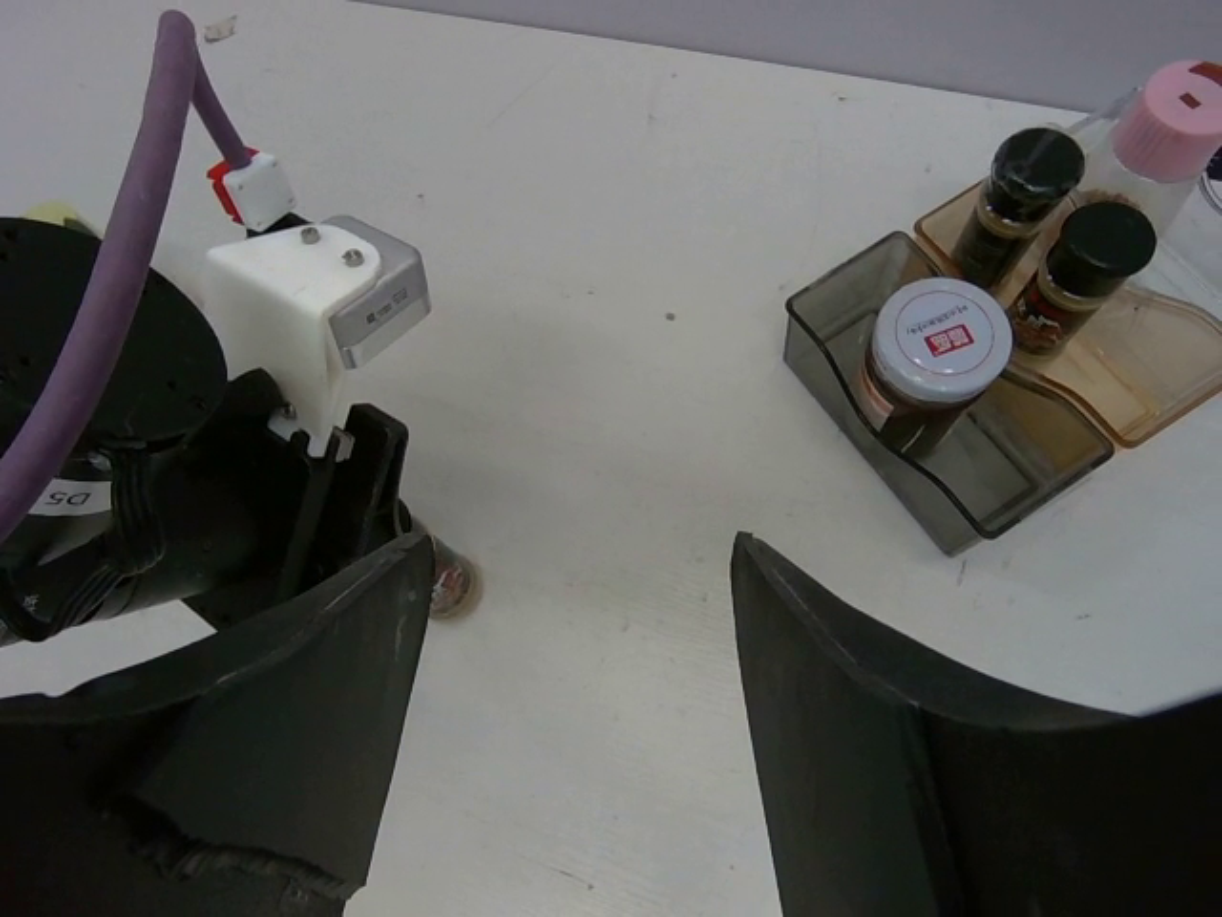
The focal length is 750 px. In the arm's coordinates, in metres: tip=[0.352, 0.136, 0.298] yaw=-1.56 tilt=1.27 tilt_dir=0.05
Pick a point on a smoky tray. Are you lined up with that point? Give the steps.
Smoky tray: pixel (993, 488)
Where the gripper would land if lowered vertically: (668, 689)
Gap right in the image ≈ 0.187 m
Gap up in the image ≈ 0.108 m
Image right, in the arm's axes = (cos(yaw), sin(yaw)) = (cos(-1.56), sin(-1.56)) = (0.011, -1.000)
Image up, in the arm's axes = (-sin(yaw), cos(yaw)) = (1.000, 0.011)
Move = gap right × image right + gap up × image up = 0.187 × (0.011, -1.000) + 0.108 × (1.000, 0.011) = (0.110, -0.186) m
Goal = tip + move = (0.352, 0.136) + (0.110, -0.186) = (0.462, -0.050) m
Distance to move = √(0.110² + (-0.186)²) = 0.216 m
Lined up (within 0.02 m)? 0.216 ≥ 0.02, so no
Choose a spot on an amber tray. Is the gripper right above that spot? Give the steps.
Amber tray: pixel (1146, 373)
Where the gripper would land if lowered vertically: (668, 689)
Gap right in the image ≈ 0.274 m
Gap up in the image ≈ 0.166 m
Image right, in the arm's axes = (cos(yaw), sin(yaw)) = (cos(-1.56), sin(-1.56)) = (0.011, -1.000)
Image up, in the arm's axes = (-sin(yaw), cos(yaw)) = (1.000, 0.011)
Move = gap right × image right + gap up × image up = 0.274 × (0.011, -1.000) + 0.166 × (1.000, 0.011) = (0.169, -0.272) m
Goal = tip + move = (0.352, 0.136) + (0.169, -0.272) = (0.521, -0.136) m
Distance to move = √(0.169² + (-0.272)²) = 0.320 m
Lined up (within 0.02 m)? 0.320 ≥ 0.02, so no
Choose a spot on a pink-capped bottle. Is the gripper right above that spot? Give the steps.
Pink-capped bottle: pixel (1169, 119)
Where the gripper would land if lowered vertically: (668, 689)
Gap right in the image ≈ 0.256 m
Gap up in the image ≈ 0.252 m
Image right, in the arm's axes = (cos(yaw), sin(yaw)) = (cos(-1.56), sin(-1.56)) = (0.011, -1.000)
Image up, in the arm's axes = (-sin(yaw), cos(yaw)) = (1.000, 0.011)
Move = gap right × image right + gap up × image up = 0.256 × (0.011, -1.000) + 0.252 × (1.000, 0.011) = (0.255, -0.253) m
Goal = tip + move = (0.352, 0.136) + (0.255, -0.253) = (0.607, -0.117) m
Distance to move = √(0.255² + (-0.253)²) = 0.359 m
Lined up (within 0.02 m)? 0.359 ≥ 0.02, so no
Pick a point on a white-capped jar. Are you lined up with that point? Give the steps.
White-capped jar: pixel (938, 341)
Where the gripper would land if lowered vertically: (668, 689)
Gap right in the image ≈ 0.136 m
Gap up in the image ≈ 0.146 m
Image right, in the arm's axes = (cos(yaw), sin(yaw)) = (cos(-1.56), sin(-1.56)) = (0.011, -1.000)
Image up, in the arm's axes = (-sin(yaw), cos(yaw)) = (1.000, 0.011)
Move = gap right × image right + gap up × image up = 0.136 × (0.011, -1.000) + 0.146 × (1.000, 0.011) = (0.147, -0.134) m
Goal = tip + move = (0.352, 0.136) + (0.147, -0.134) = (0.499, 0.002) m
Distance to move = √(0.147² + (-0.134)²) = 0.199 m
Lined up (within 0.02 m)? 0.199 ≥ 0.02, so no
